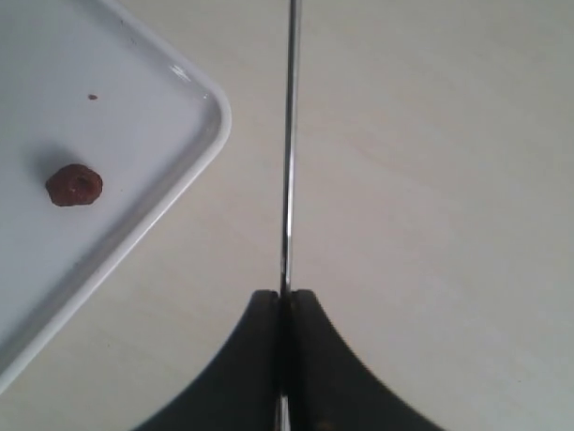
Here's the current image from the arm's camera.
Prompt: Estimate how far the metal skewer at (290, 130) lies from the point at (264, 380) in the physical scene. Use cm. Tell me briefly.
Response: roughly 22.4 cm

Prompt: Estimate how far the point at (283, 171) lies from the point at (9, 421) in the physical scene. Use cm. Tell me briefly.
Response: roughly 20.2 cm

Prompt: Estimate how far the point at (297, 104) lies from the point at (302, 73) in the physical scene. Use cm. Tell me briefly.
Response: roughly 2.1 cm

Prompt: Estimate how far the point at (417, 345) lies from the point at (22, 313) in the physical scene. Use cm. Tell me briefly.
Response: roughly 22.3 cm

